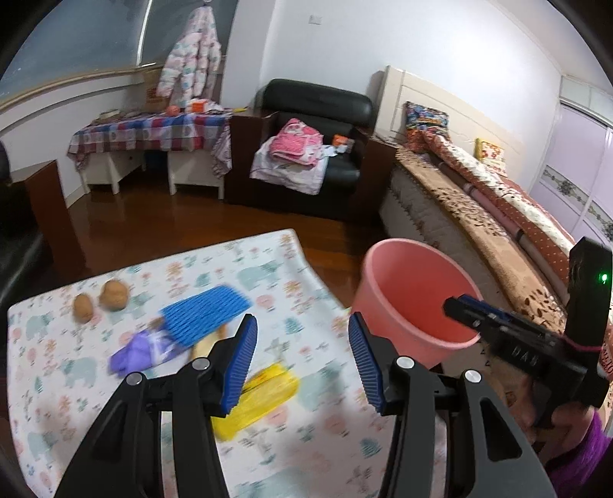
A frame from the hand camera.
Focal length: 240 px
From the camera's viewpoint, the farther of the yellow wrapper at pixel [264, 398] and point [273, 82] is point [273, 82].
Point [225, 410] has a depth from the camera of 2.5 inches.
Comparing point [471, 268] with point [225, 316], the object at greater depth is point [471, 268].
From the viewpoint of this photo, point [363, 61] is 52.1 inches away.
The estimated depth of point [349, 371] from the camera is 9.5 inches.
